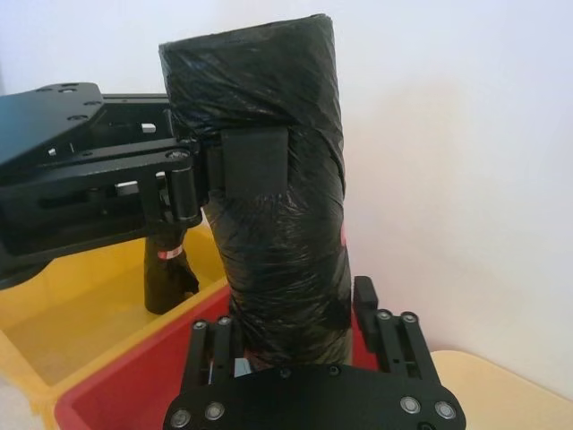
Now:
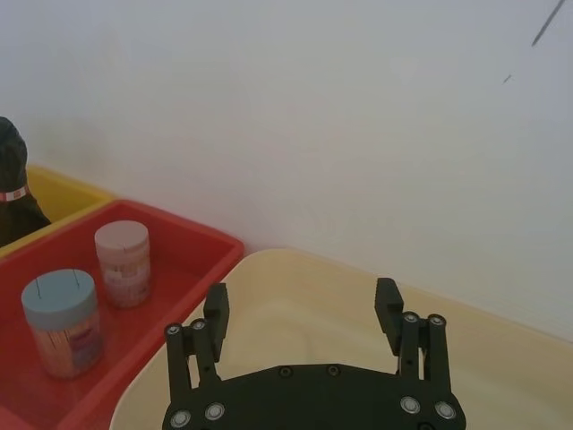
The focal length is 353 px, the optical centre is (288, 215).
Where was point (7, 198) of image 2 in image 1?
[167, 256]
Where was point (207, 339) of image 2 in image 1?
on the gripper
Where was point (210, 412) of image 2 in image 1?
on the gripper
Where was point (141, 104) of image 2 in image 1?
hidden
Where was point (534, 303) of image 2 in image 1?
out of view
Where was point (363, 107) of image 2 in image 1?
out of view
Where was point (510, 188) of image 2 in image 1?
out of view
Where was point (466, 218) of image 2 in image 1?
out of view
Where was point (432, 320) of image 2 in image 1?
on the gripper
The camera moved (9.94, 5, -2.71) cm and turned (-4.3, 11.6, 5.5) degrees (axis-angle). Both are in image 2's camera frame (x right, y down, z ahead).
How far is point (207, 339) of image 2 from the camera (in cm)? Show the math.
Same point in image 1: it moves with the camera, so can't triangulate
Depth: about 14.4 cm
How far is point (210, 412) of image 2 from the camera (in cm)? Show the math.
Same point in image 1: it moves with the camera, so can't triangulate
Depth: about 10.2 cm
